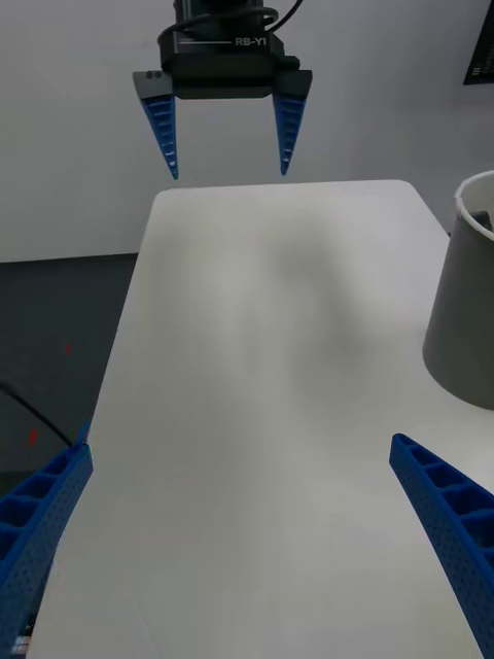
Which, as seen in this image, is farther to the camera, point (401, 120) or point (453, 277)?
point (401, 120)

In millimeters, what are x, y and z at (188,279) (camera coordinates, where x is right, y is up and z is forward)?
(-95, 94, 713)

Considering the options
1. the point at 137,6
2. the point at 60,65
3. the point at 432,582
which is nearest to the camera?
the point at 432,582

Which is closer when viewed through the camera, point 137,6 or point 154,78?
point 154,78

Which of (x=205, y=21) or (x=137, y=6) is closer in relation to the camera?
(x=205, y=21)

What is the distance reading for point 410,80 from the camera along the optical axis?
1609 millimetres

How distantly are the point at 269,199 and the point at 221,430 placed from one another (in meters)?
0.616

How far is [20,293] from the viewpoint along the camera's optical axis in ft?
6.297

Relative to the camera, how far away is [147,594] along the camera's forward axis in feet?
1.203

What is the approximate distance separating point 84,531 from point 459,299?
46.4 centimetres

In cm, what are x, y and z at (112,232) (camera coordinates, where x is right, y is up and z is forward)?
(-64.1, 49.7, 198.8)

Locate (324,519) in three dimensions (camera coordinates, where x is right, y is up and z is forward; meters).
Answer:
(0.085, -0.193, 0.417)

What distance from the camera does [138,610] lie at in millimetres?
358

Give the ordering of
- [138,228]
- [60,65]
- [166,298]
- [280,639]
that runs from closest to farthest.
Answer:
[280,639], [166,298], [60,65], [138,228]

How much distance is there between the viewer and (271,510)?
42.4 cm

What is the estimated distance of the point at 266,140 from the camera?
1732 mm

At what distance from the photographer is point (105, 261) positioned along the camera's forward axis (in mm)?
2107

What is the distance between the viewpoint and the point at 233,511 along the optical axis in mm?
424

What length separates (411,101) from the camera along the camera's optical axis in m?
1.662

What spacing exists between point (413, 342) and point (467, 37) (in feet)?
5.209

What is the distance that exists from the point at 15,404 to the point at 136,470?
48.97 inches

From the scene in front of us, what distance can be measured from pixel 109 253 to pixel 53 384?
2.675ft

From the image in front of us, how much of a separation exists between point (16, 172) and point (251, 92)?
5.602 ft
